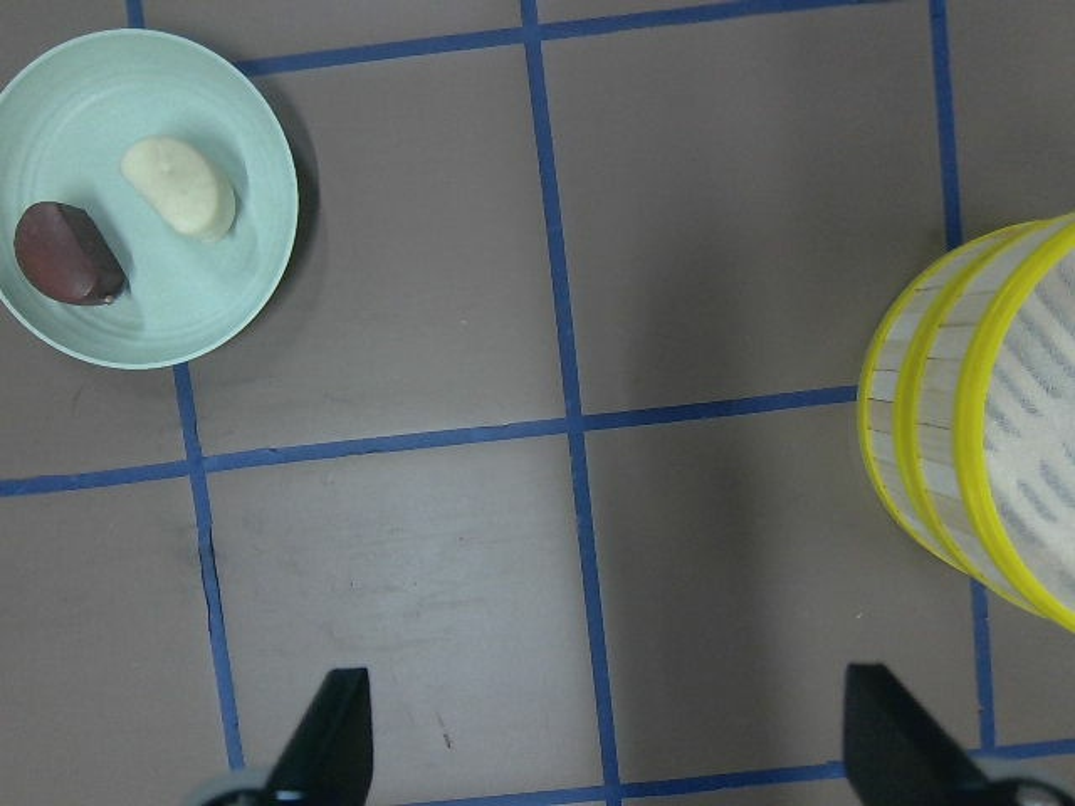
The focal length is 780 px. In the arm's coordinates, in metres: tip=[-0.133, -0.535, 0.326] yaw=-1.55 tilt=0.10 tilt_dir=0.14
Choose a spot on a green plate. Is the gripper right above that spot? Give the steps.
Green plate: pixel (254, 286)
Going straight down, the gripper lands at: (573, 490)
Gap right in the image ~ -0.192 m
Gap up in the image ~ 0.131 m
Image right, in the arm's axes = (cos(yaw), sin(yaw)) = (cos(-1.55), sin(-1.55)) = (0.021, -1.000)
Image up, in the arm's axes = (-sin(yaw), cos(yaw)) = (1.000, 0.021)
Move = gap right * image right + gap up * image up = -0.192 * (0.021, -1.000) + 0.131 * (1.000, 0.021) = (0.127, 0.195) m
Target = tip + move = (-0.133, -0.535) + (0.127, 0.195) = (-0.006, -0.340) m
Distance to move = sqrt(0.127**2 + 0.195**2) = 0.233 m
Lined up (within 0.02 m)? 0.233 >= 0.02, so no
